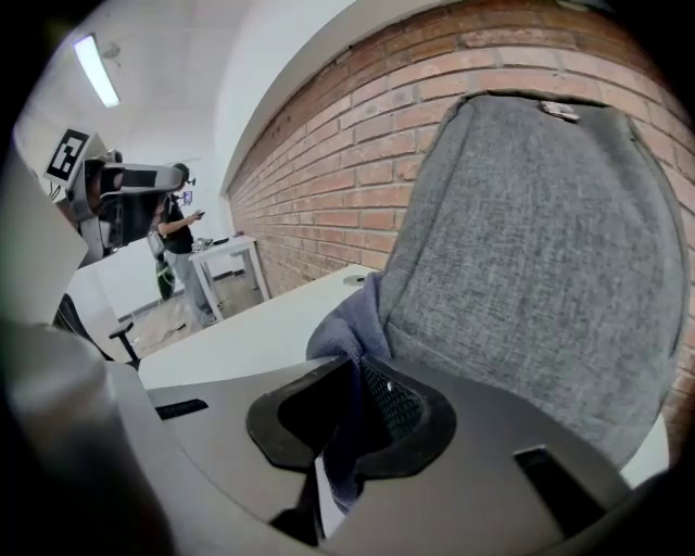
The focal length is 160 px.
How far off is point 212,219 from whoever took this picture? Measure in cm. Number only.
216.9
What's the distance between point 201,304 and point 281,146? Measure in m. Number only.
1.618
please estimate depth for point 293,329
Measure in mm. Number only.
270
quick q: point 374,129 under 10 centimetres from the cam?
Nope.
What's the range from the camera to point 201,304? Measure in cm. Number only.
128.5
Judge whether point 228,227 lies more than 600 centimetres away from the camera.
Nope.
